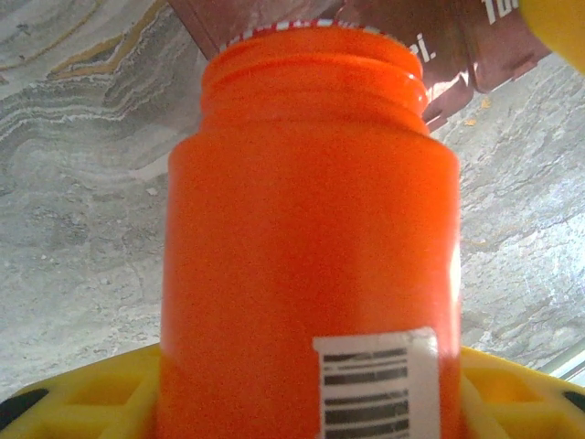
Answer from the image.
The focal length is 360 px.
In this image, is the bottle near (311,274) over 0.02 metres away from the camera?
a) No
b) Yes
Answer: b) Yes
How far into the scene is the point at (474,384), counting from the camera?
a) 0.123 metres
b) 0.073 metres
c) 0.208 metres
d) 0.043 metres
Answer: b) 0.073 metres
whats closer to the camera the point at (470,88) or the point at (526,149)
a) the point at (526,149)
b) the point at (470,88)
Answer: b) the point at (470,88)
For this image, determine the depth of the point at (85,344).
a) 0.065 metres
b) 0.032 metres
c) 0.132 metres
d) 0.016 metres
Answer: c) 0.132 metres
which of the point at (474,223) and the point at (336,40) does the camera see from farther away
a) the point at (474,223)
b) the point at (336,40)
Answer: a) the point at (474,223)
